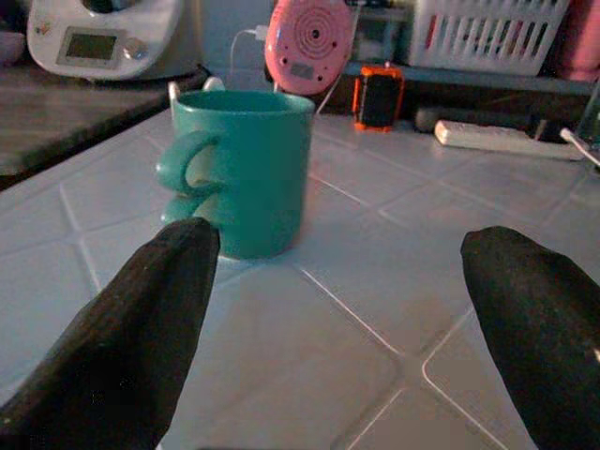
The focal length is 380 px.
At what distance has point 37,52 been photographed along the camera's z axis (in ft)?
2.33

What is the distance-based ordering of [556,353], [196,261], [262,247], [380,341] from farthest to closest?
[262,247] → [380,341] → [196,261] → [556,353]

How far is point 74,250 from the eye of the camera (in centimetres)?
23.8

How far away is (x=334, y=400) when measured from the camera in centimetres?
15.5

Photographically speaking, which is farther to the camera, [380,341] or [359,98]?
[359,98]

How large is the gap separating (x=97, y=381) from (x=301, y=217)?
0.20 metres

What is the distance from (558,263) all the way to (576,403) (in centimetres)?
2.5

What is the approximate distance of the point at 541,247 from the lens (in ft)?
0.26

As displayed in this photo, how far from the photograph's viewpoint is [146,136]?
1.534 feet

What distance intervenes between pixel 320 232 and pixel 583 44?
591 millimetres

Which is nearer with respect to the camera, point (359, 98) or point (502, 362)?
point (502, 362)

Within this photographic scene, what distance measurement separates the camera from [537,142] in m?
0.48

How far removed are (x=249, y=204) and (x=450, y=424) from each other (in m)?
0.14

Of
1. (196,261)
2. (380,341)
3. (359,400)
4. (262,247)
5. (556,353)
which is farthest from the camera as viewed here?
(262,247)

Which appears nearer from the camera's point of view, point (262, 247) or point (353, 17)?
point (262, 247)

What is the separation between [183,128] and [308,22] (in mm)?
423

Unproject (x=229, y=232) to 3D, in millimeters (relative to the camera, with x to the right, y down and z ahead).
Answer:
(-40, 8, 220)

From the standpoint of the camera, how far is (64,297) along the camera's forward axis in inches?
7.85

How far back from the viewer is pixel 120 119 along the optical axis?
54.7 centimetres

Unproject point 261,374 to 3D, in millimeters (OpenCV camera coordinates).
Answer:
(-16, 67, 164)

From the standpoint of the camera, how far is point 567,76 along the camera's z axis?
0.60 m

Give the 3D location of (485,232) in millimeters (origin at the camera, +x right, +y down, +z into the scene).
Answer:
(46, 3, 92)

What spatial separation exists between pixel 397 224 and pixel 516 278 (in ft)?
0.74
